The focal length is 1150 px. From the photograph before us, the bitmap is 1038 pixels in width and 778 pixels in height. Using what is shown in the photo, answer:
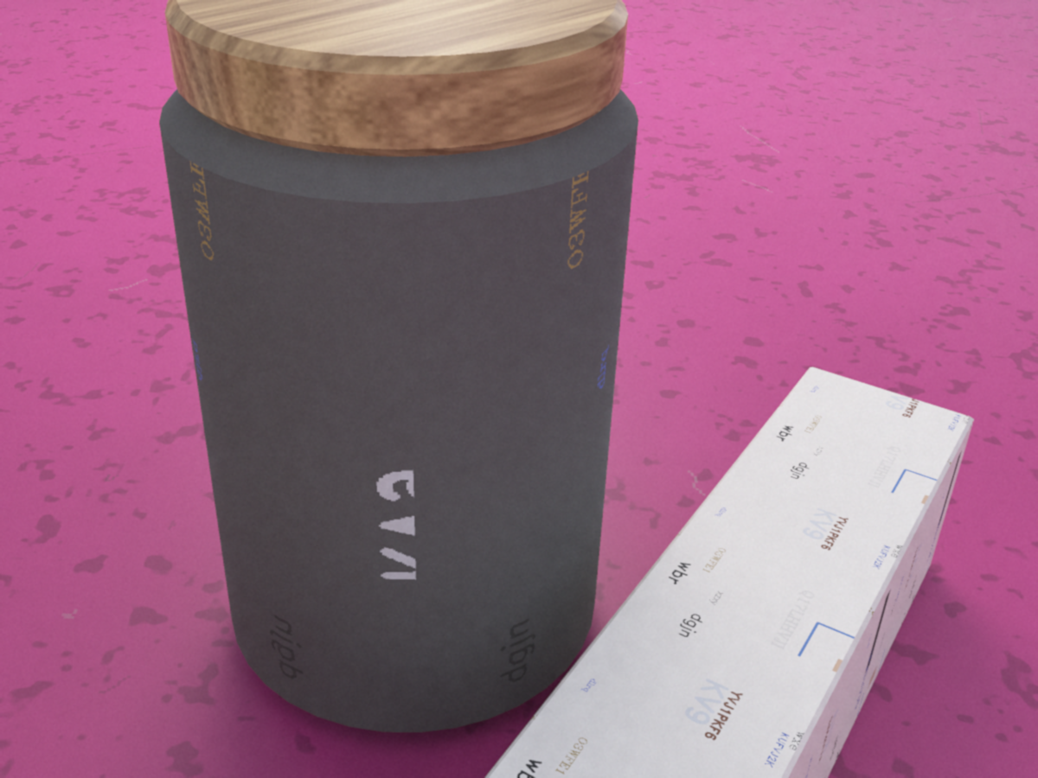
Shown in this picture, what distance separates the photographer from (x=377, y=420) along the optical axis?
18.9 cm

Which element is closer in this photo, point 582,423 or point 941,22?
point 582,423

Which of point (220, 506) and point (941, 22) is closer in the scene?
point (220, 506)

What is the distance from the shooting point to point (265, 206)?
173mm

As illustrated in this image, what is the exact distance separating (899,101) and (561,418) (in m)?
0.450

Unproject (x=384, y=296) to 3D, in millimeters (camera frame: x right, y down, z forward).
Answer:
(-21, -14, 177)

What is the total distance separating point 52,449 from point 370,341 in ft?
0.569

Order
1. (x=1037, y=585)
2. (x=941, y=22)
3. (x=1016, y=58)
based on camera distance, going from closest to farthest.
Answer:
(x=1037, y=585) < (x=1016, y=58) < (x=941, y=22)

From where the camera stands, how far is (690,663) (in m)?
0.195

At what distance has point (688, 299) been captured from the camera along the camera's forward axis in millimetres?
400

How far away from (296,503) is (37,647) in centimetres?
9.3

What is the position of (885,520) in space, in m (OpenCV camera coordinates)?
(0.073, 0.026, 0.229)

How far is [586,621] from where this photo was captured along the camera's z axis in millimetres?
251

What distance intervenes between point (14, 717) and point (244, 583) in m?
0.059

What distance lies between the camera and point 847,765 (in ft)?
0.771

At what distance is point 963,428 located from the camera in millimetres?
258

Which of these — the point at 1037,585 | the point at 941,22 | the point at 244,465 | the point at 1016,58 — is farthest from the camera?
the point at 941,22

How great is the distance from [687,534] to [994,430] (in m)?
0.158

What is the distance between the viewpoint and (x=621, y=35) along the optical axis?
0.185 m

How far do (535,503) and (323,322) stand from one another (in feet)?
0.180

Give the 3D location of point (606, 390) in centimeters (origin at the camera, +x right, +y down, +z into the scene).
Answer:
(1.7, 0.0, 21.8)

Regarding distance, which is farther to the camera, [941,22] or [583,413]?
[941,22]

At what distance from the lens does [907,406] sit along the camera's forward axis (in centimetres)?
26.4
